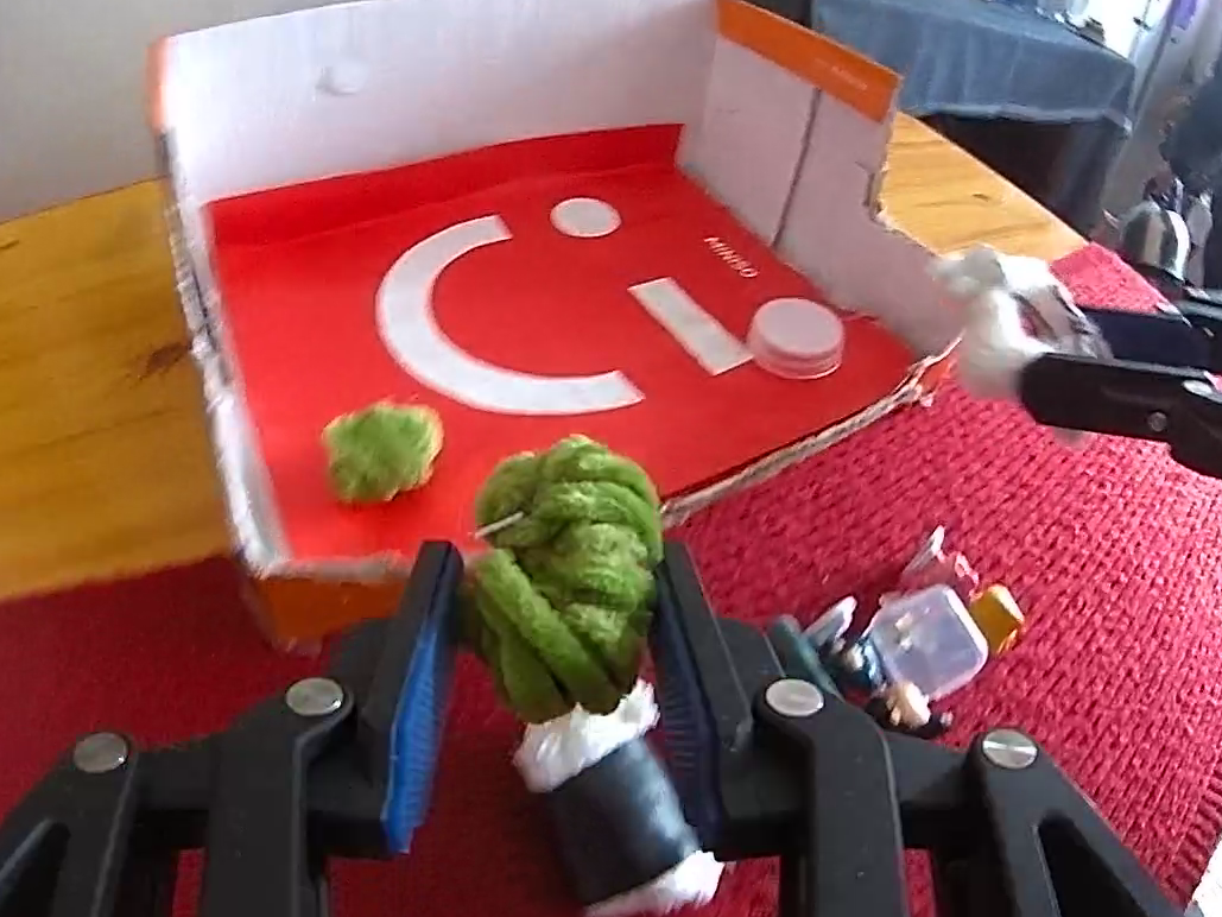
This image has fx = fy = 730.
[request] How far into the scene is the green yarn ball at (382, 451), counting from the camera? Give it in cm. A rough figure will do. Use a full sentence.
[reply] The depth of the green yarn ball at (382, 451) is 21 centimetres.
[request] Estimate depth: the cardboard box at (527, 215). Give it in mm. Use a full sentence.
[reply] From the lens, the cardboard box at (527, 215) is about 364 millimetres away.
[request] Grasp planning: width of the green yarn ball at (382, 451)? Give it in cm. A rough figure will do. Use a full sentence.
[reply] To grasp the green yarn ball at (382, 451), the gripper must open about 4 centimetres.
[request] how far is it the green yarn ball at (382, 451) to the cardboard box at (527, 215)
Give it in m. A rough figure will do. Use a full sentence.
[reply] The direct distance between the green yarn ball at (382, 451) and the cardboard box at (527, 215) works out to 0.19 metres.
